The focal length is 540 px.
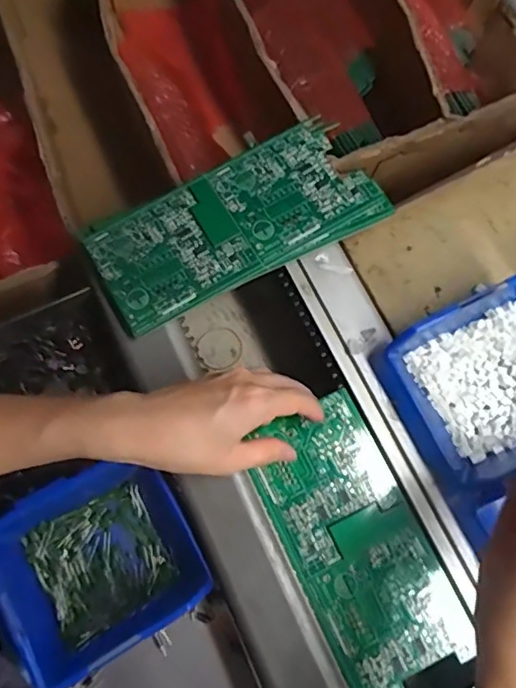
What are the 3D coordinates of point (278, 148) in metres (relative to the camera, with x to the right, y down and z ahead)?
(0.016, -0.157, 0.436)

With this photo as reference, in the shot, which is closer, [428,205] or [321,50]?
[428,205]

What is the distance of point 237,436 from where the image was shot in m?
0.334

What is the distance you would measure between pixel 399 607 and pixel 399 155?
1.392 ft

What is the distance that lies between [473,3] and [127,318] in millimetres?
555

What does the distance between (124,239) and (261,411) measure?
0.182m

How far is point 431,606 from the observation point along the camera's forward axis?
38.0 centimetres

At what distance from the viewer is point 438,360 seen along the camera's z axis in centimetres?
41.1

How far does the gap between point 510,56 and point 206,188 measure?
1.305 feet

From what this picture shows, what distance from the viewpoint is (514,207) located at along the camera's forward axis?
45.9cm

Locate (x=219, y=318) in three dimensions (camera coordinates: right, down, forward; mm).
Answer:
(-38, -25, 536)

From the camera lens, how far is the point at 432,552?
0.388 meters

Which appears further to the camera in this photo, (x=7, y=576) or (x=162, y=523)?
(x=162, y=523)

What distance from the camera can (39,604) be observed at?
388 millimetres

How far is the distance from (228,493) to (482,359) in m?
0.218

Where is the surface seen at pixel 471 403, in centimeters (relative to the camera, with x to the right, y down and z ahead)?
(16.1, 4.5, 41.4)

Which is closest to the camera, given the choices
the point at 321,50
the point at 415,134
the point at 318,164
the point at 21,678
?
the point at 21,678

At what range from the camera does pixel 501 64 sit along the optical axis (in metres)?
0.599

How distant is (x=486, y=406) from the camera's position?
0.413 m

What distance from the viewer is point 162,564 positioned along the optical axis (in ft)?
1.372

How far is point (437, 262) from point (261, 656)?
0.327 meters

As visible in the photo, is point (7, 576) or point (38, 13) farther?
point (38, 13)

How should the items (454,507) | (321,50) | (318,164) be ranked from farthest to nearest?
(321,50)
(318,164)
(454,507)
